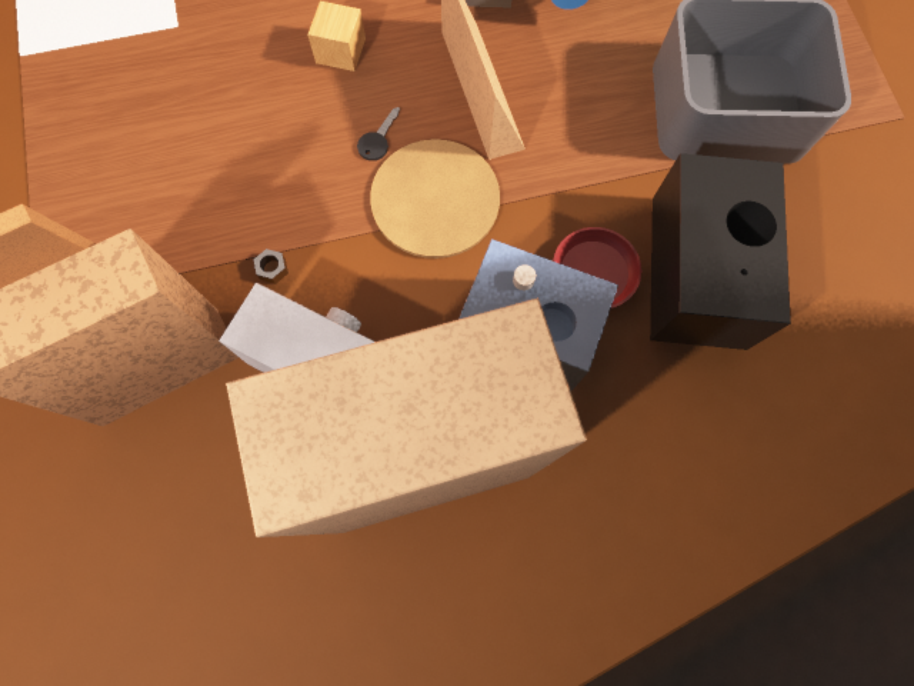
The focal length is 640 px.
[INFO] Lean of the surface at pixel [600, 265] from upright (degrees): 90
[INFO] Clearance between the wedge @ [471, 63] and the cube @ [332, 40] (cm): 6
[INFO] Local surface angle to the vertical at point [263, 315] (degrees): 90
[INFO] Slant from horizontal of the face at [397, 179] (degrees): 0
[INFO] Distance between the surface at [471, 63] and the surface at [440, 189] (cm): 8
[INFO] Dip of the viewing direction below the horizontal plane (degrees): 74
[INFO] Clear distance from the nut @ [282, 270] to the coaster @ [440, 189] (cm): 7
